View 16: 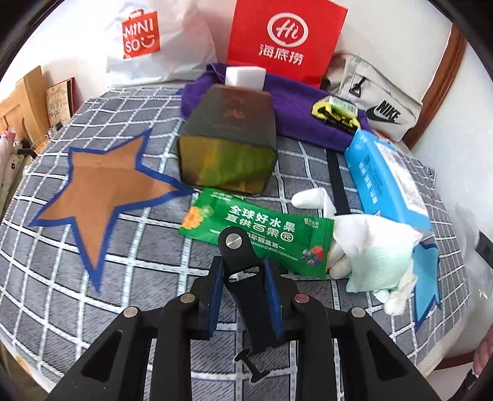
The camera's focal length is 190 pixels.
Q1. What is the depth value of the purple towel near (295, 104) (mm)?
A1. 319 millimeters.

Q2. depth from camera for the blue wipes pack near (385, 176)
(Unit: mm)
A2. Around 170 millimeters.

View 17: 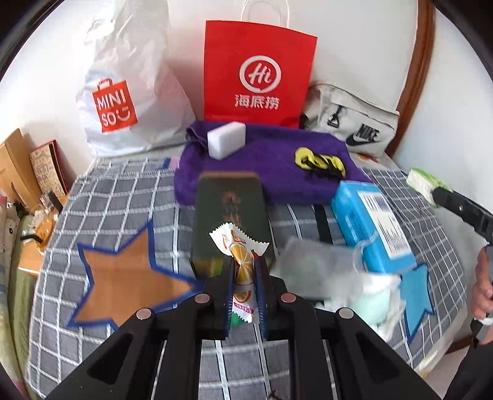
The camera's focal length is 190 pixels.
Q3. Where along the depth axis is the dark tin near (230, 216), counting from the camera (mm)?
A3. About 190 millimeters from the camera.

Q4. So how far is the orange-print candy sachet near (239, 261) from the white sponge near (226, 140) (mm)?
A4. ~269 millimeters

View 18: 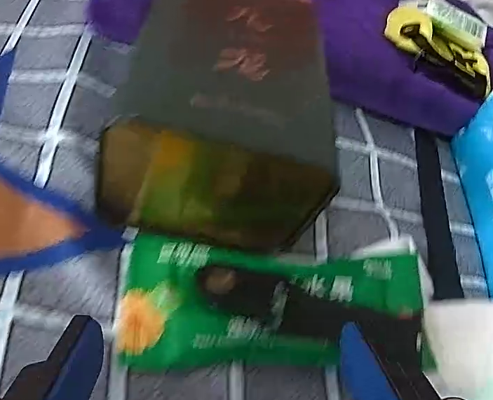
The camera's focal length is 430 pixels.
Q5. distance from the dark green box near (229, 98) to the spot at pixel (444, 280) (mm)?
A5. Looks like 154 millimeters.

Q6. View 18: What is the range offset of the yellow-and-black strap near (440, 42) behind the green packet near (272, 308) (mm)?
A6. 173 millimeters more distance.

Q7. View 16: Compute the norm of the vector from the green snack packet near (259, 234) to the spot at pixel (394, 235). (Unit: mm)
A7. About 126 millimeters.

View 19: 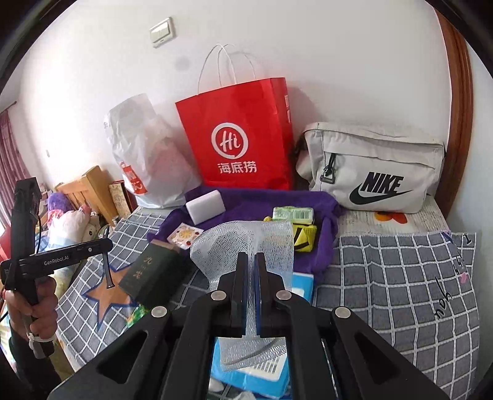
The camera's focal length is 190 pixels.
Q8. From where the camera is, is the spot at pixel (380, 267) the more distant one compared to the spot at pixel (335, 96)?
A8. No.

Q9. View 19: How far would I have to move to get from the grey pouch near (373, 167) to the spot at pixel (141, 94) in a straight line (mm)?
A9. It comes to 533 millimeters.

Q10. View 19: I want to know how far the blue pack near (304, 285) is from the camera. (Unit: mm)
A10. 210 millimeters from the camera.

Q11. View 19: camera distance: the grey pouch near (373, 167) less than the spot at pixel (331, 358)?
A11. No.

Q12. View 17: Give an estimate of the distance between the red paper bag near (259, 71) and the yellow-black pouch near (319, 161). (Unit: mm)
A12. About 223 millimeters apart.

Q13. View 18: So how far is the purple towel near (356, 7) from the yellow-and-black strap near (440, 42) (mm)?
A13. I'd say 79 millimeters.

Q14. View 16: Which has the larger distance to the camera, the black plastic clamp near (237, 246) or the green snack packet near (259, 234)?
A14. It would be the green snack packet.

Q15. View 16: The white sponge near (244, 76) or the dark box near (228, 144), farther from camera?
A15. The white sponge sits farther back.

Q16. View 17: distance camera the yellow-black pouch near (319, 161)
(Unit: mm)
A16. It's about 344 millimeters away.

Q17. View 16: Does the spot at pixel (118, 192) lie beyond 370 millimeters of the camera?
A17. No.

